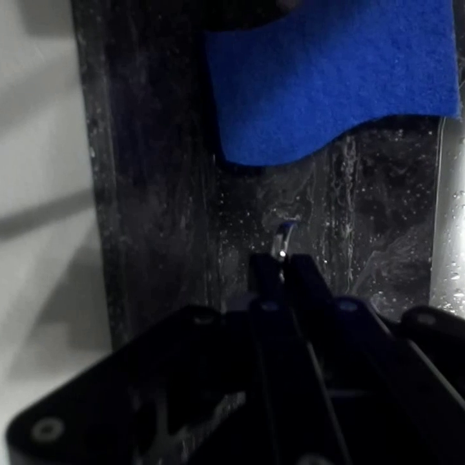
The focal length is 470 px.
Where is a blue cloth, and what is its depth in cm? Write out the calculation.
Location: (349, 63)
Opposite edges: (214, 94), (455, 54)
Size in pixels = sqrt((455 - 214)^2 + (94 - 54)^2) = 244 px
Actual size: about 11.0 cm
Distance from the camera = focal length * actual size / size in pixels = 470 * 11.0 / 244 = 21.2 cm
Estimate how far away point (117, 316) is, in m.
0.217
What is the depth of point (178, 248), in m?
0.250
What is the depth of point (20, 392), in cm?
17.6
